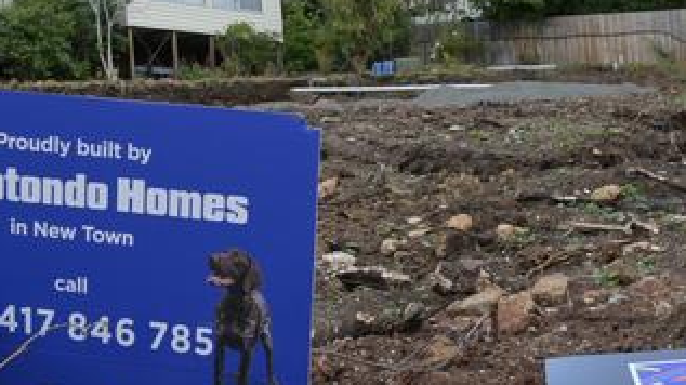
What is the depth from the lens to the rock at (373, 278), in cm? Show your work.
Edge pixels: (334, 276), (410, 277)
Real size parallel to the image plane ≈ 30.6 cm
Size in the image = sqrt((410 - 334)^2 + (277 - 276)^2) = 76 px
Focal length ≈ 1000 px
Depth = focal length * real size / size in the image = 1000 * 30.6 / 76 = 402.6 cm
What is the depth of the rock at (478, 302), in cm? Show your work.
Edge pixels: (447, 313), (502, 289)
Real size parallel to the image plane ≈ 21.5 cm
Size in the image = sqrt((502 - 447)^2 + (313 - 289)^2) = 60 px
Depth = focal length * real size / size in the image = 1000 * 21.5 / 60 = 358.3 cm
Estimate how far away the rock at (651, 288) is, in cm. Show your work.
Edge pixels: (627, 288), (669, 286)
Real size parallel to the image plane ≈ 14.3 cm
Size in the image = sqrt((669 - 627)^2 + (288 - 286)^2) = 42 px
Depth = focal length * real size / size in the image = 1000 * 14.3 / 42 = 340.5 cm
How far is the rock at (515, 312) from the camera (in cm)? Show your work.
Edge pixels: (494, 312), (536, 312)
Real size parallel to the image plane ≈ 13.7 cm
Size in the image = 536 - 494 = 42 px
Depth = focal length * real size / size in the image = 1000 * 13.7 / 42 = 326.2 cm
